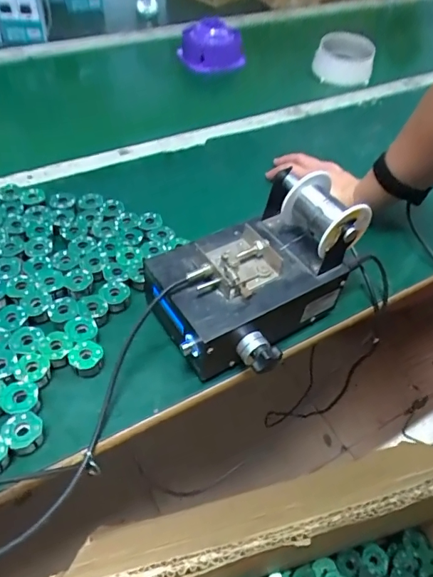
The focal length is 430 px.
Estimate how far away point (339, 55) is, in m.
0.90
